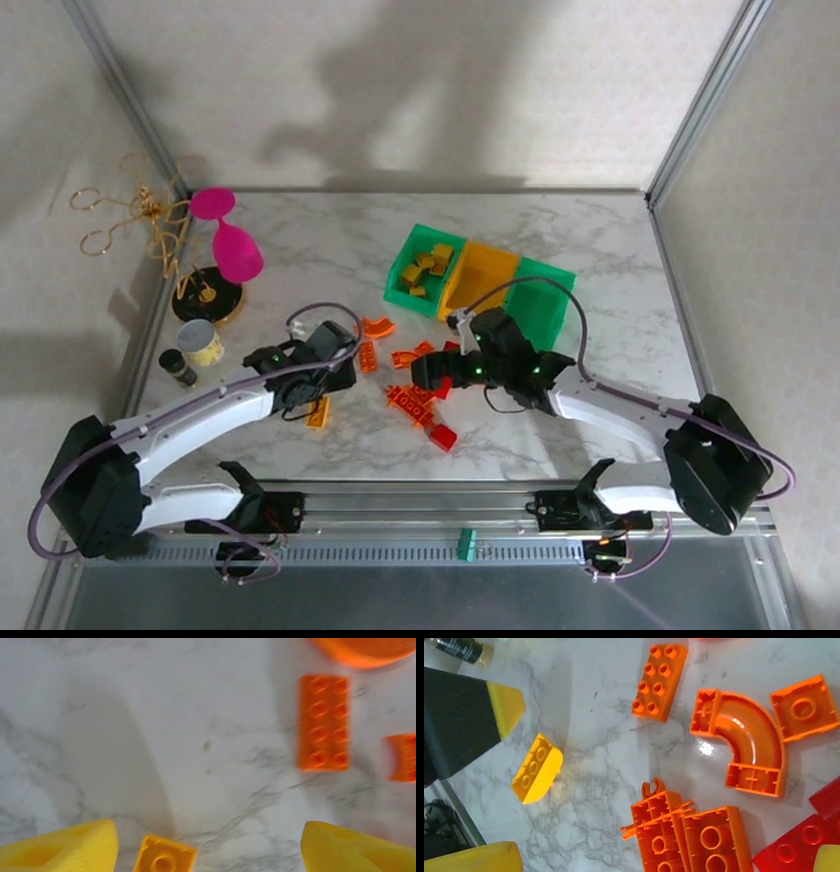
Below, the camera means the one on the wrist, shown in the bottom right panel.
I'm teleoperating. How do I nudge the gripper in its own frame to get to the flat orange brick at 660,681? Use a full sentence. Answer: The hand-frame displacement from the fingertips to the flat orange brick at 660,681 is 0.007 meters to the left, 0.018 meters up and 0.169 meters forward.
